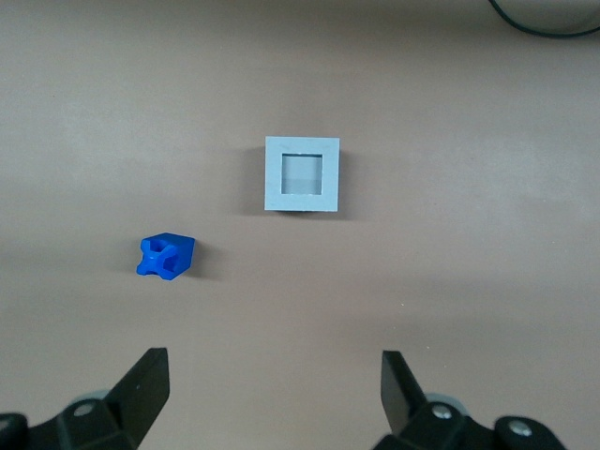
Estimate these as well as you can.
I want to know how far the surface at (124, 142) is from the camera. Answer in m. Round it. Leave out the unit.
0.51
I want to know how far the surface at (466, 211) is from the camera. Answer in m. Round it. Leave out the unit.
0.54
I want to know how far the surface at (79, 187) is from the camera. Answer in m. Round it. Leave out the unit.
0.51
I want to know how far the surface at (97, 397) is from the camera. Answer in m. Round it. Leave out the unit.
0.11
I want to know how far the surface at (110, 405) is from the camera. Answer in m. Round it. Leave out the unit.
0.10
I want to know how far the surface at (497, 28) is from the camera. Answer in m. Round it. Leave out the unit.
0.52
